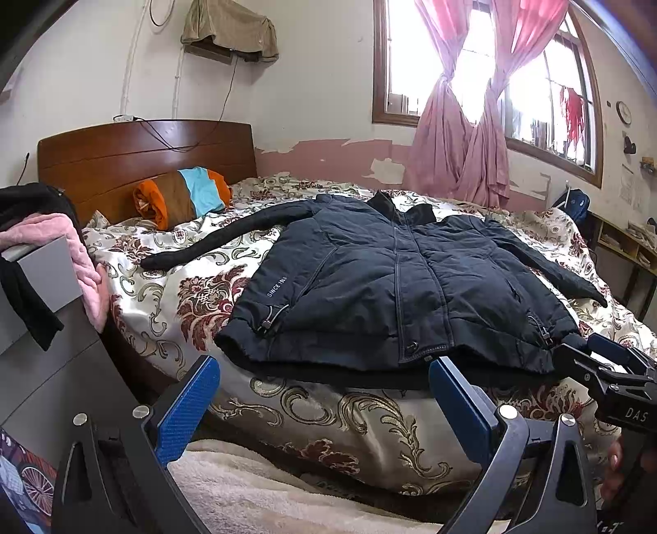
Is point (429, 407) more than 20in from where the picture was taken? no
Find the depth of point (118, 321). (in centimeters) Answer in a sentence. From the viewpoint of this photo, point (118, 321) is 38.2cm away.
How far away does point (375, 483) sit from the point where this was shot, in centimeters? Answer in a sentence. From the lens, point (375, 483) is about 25.3cm away.
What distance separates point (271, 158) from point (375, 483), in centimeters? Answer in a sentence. The straight-line distance between point (271, 158) and point (375, 483) is 195.4cm.
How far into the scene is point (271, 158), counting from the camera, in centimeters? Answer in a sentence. Relative to the camera, point (271, 158) sits at a depth of 171.2cm.
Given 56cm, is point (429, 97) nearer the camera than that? no
